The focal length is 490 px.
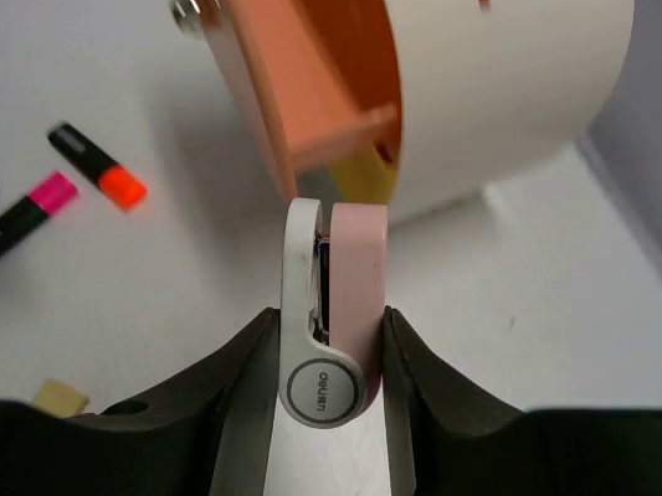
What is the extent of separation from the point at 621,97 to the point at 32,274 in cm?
57.3

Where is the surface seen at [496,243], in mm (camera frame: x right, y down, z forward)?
(160, -4, 466)

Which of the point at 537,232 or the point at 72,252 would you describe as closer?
the point at 72,252

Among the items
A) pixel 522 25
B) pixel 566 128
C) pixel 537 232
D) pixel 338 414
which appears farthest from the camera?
pixel 537 232

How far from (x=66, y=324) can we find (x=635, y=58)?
0.565 metres

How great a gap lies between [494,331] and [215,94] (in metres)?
0.356

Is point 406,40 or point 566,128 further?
point 566,128

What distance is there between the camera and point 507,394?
407 mm

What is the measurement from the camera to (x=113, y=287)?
0.411 meters

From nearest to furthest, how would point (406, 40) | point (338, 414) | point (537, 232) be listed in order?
point (338, 414), point (406, 40), point (537, 232)

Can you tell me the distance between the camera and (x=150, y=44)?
51.7 centimetres

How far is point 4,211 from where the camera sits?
417 millimetres

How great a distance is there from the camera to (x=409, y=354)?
10.3 cm

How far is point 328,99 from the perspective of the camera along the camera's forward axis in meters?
0.285

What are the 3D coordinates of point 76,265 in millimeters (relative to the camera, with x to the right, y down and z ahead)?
(-213, 15, 415)

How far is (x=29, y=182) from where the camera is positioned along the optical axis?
0.441 meters

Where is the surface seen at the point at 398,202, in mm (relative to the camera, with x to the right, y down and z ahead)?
(43, -29, 313)

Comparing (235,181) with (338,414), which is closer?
(338,414)

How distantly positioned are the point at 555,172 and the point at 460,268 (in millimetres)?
164

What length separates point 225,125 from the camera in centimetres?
48.5

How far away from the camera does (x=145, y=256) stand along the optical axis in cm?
42.5

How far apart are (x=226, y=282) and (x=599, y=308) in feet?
1.141

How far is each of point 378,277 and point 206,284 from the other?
0.311 meters
